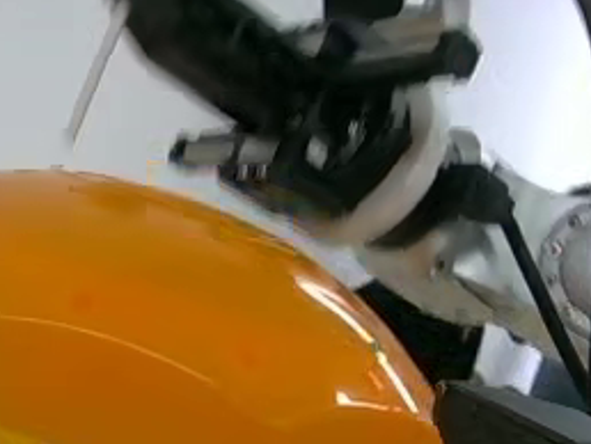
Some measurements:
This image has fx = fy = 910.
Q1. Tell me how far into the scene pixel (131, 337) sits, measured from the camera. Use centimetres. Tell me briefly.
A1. Pixel (131, 337) has a depth from the camera of 14.2 cm.

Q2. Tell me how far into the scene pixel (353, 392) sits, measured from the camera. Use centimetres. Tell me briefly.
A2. Pixel (353, 392) has a depth from the camera of 16.5 cm.

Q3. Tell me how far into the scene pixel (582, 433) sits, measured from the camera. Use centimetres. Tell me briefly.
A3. Pixel (582, 433) has a depth from the camera of 8.0 cm.

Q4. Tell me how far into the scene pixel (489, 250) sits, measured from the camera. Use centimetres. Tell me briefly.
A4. Pixel (489, 250) has a depth from the camera of 34.1 cm.

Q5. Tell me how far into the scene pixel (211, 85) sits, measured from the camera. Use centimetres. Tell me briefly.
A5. Pixel (211, 85) has a depth from the camera of 28.7 cm.

